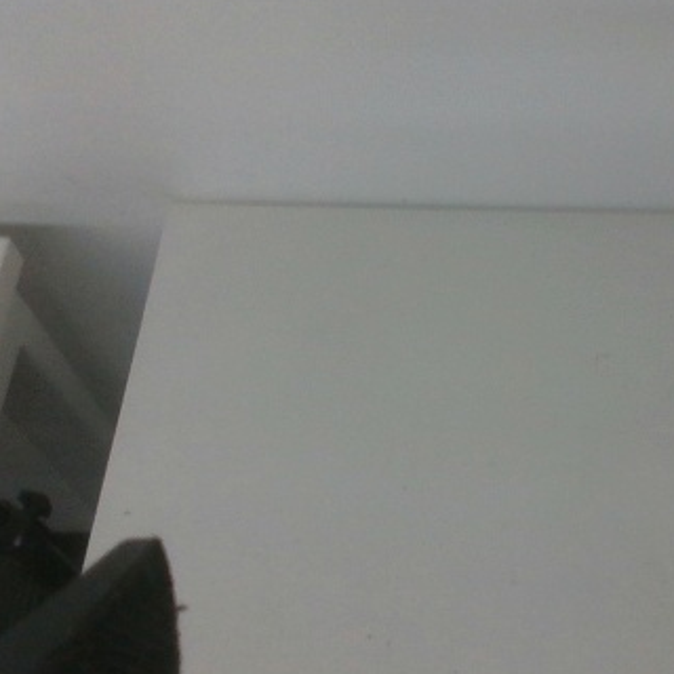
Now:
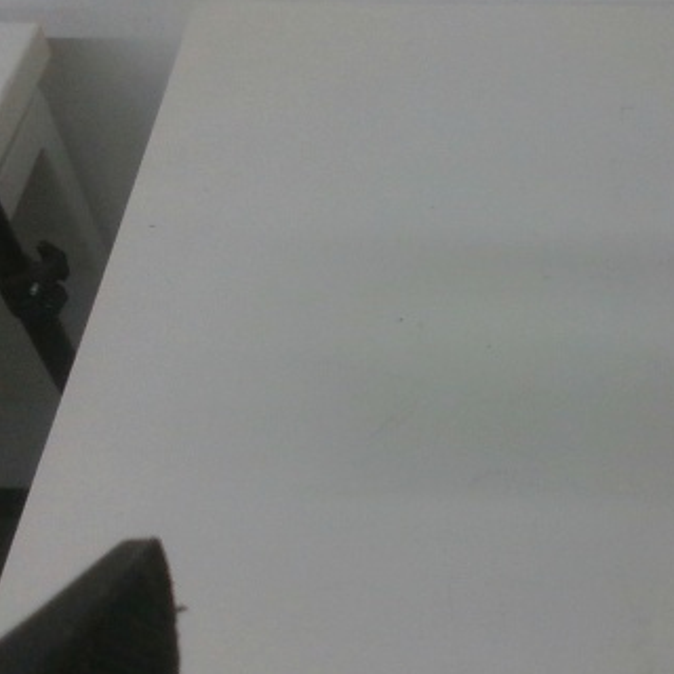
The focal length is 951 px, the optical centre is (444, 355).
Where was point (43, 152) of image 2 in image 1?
[23, 349]
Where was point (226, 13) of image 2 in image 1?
[201, 223]
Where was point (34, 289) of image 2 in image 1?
[18, 542]
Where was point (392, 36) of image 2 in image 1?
[370, 259]
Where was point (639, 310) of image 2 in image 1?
[607, 638]
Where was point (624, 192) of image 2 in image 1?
[598, 480]
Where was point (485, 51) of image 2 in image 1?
[464, 281]
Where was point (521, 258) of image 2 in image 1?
[494, 564]
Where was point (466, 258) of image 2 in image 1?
[440, 563]
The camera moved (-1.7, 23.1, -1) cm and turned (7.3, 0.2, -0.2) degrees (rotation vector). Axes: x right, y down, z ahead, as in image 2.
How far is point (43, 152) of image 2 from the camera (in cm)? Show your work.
Match in image 1: (23, 349)
Lens distortion: small
Corrected for the turn = (23, 349) rotated by (-7.3, -0.2, 0.2) degrees = (16, 469)
Shift in y = 469 - 152 = 317 px
Pixels from centre = 469 - 355 = 114 px
Depth = (focal length * move down - pixels from centre * move ahead) / shift = (951 * 23.1 - 114 * (-1)) / 317 = (21968.1 - (-114)) / 317 = 22082.1 / 317 = 69.7 cm
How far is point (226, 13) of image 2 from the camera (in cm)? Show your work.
Match in image 1: (201, 223)
Lens distortion: small
Corrected for the turn = (201, 223) rotated by (-7.3, -0.2, 0.2) degrees = (200, 344)
Shift in y = 344 - 13 = 331 px
Pixels from centre = 344 - 355 = -11 px
Depth = (focal length * move down - pixels from centre * move ahead) / shift = (951 * 23.1 - (-11) * (-1)) / 331 = (21968.1 - 11) / 331 = 21957.1 / 331 = 66.3 cm
